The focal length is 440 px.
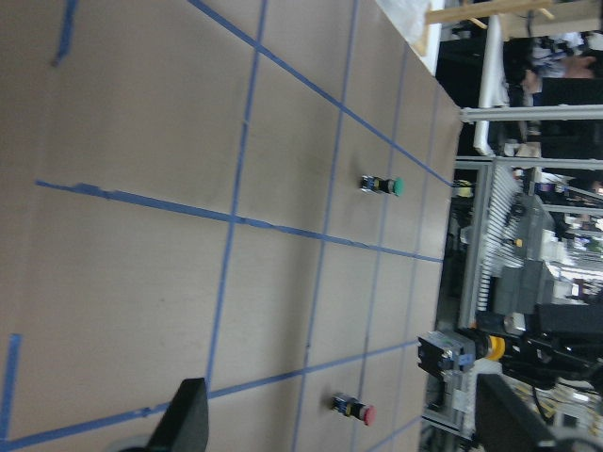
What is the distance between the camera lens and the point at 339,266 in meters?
0.851

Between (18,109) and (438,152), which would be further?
(438,152)

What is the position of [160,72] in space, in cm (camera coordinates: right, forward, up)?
(-15.7, 47.9, 17.0)

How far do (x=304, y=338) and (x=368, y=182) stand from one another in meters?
0.334

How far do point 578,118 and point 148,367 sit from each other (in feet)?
4.253

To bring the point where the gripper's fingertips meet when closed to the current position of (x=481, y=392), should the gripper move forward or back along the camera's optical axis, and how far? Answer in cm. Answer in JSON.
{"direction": "back", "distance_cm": 2.1}

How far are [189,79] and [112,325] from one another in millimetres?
290

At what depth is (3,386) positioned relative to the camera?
383mm

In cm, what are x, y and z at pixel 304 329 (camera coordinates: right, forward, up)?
(0.1, 77.6, -18.0)

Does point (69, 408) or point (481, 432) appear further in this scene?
point (69, 408)

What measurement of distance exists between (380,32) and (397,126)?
0.208 metres

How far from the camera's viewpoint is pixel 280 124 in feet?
2.150

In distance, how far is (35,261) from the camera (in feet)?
1.294

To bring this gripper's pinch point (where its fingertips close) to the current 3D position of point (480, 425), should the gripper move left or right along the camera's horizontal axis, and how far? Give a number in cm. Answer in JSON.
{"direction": "right", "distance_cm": 4.5}

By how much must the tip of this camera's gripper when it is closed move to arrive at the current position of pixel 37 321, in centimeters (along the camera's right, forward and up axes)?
(-25.9, 24.2, -2.9)

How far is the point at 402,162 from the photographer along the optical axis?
1042 millimetres

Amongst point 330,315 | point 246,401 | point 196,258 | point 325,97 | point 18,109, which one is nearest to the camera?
point 18,109

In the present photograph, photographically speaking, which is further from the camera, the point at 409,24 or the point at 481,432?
the point at 409,24

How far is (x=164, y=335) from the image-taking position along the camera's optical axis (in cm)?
52.3

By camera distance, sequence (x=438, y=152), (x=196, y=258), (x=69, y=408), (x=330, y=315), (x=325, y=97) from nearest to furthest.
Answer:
(x=69, y=408) < (x=196, y=258) < (x=325, y=97) < (x=330, y=315) < (x=438, y=152)

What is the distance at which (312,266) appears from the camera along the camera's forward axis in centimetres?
77.4

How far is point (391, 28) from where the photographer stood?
0.916 m

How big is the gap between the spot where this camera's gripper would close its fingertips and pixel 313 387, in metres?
0.707

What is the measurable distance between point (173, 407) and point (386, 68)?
90.6 centimetres

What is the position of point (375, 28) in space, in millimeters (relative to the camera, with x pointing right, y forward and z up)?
(140, 858, 392)

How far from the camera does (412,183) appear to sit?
1.107m

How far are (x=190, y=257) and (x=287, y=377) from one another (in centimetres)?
32.3
